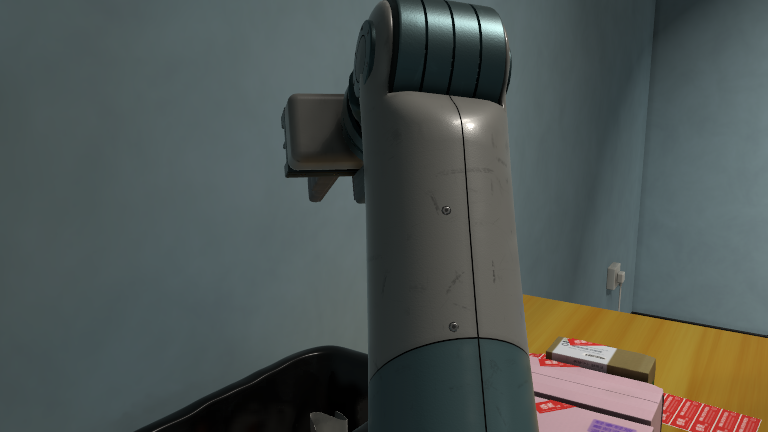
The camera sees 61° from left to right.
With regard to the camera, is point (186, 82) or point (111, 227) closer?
point (111, 227)

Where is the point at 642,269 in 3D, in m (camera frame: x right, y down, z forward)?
(1.155, 0.239, 2.935)

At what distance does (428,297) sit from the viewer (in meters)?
0.277

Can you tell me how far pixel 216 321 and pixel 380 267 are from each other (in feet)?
1.662

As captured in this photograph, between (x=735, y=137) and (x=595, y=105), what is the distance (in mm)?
936

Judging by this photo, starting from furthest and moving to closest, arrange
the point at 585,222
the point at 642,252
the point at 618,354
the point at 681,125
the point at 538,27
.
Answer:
the point at 642,252 > the point at 681,125 > the point at 585,222 > the point at 538,27 > the point at 618,354

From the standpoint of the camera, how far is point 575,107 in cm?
188.1

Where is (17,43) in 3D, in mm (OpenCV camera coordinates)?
(-296, -139, 530)

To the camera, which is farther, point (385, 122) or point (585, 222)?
point (585, 222)

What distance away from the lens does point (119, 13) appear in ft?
1.985

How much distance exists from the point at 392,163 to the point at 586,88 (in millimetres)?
1792

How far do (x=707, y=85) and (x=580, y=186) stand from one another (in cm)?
103.4

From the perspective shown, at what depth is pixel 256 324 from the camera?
815 mm

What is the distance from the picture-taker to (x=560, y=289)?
1959 millimetres

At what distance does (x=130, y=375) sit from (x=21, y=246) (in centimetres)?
18.1

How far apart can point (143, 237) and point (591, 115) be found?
167.4 cm

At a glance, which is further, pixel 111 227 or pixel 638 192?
pixel 638 192

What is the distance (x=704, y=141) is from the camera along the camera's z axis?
2694 millimetres

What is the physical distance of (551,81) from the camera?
167.4cm

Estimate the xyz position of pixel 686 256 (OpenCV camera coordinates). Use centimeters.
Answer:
(130.1, 17.4, 282.5)

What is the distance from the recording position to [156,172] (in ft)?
2.167

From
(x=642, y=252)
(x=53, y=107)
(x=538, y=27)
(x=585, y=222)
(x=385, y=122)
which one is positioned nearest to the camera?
(x=385, y=122)

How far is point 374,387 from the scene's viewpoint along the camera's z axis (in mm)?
284
